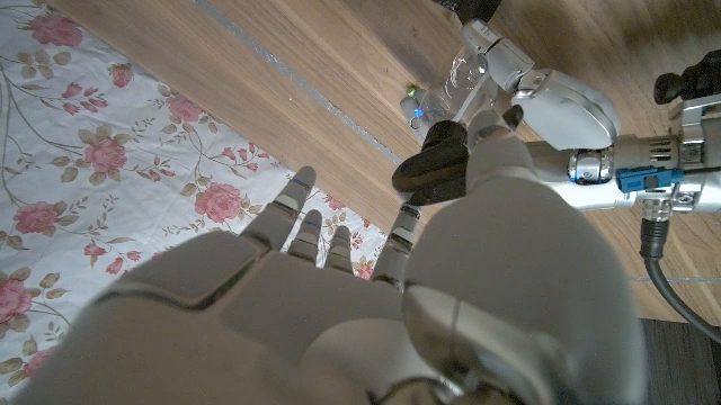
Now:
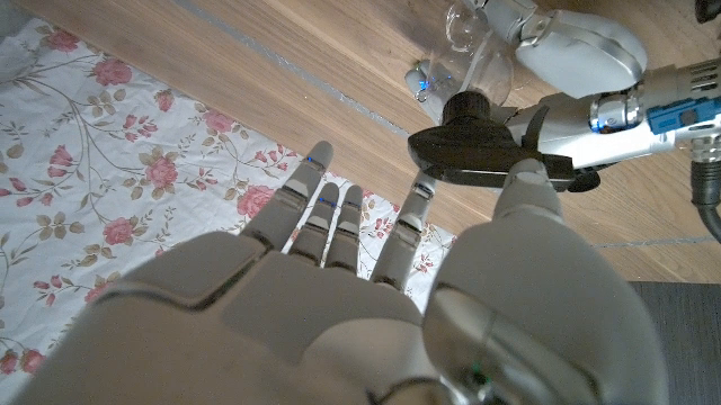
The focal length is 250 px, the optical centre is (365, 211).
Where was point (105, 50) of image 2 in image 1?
[51, 3]
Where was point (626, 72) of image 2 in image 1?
[605, 134]
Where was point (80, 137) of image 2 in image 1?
[1, 98]
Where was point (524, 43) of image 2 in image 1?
[520, 93]
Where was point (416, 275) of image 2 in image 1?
hidden
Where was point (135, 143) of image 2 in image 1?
[76, 117]
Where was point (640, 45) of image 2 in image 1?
[616, 113]
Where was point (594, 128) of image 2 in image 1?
[572, 178]
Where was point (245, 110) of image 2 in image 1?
[217, 101]
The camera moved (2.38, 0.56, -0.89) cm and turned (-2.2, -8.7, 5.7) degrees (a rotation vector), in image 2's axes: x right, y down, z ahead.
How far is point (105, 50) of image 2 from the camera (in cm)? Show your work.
In image 1: (51, 3)
Lens distortion: small, but non-square pixels can throw off triangulation
Depth by eye ≈ 49.4 cm
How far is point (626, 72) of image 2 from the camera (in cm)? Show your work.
In image 1: (605, 134)
Lens distortion: small, but non-square pixels can throw off triangulation
Depth by eye ≈ 14.9 cm
